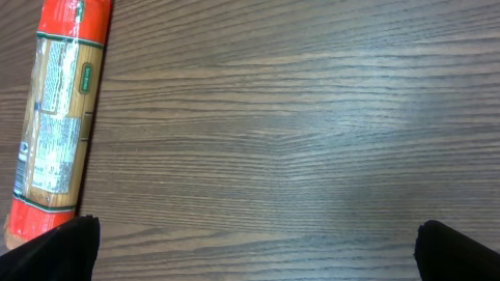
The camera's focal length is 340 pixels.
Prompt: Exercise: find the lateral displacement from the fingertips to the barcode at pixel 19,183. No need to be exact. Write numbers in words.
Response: Twenty-seven centimetres to the left

